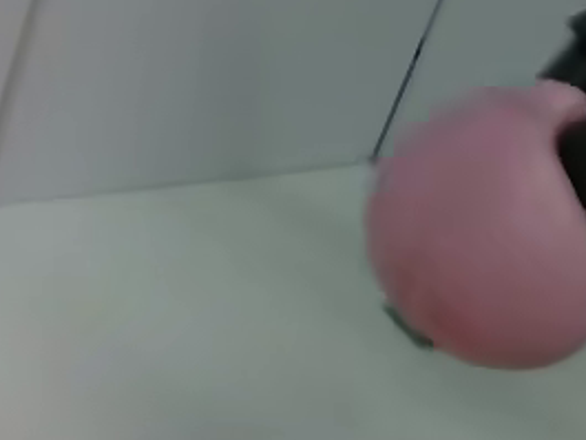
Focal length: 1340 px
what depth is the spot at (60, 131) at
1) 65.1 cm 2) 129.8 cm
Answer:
1)
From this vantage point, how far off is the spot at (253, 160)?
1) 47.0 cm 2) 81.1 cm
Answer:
2)
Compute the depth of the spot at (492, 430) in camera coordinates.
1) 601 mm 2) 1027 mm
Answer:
1)
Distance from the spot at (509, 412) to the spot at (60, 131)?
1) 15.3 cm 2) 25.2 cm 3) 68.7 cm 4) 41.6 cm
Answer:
2)
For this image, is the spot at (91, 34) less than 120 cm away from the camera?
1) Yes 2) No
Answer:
1)
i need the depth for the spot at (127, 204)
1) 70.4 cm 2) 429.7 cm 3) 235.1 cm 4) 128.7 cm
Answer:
1)
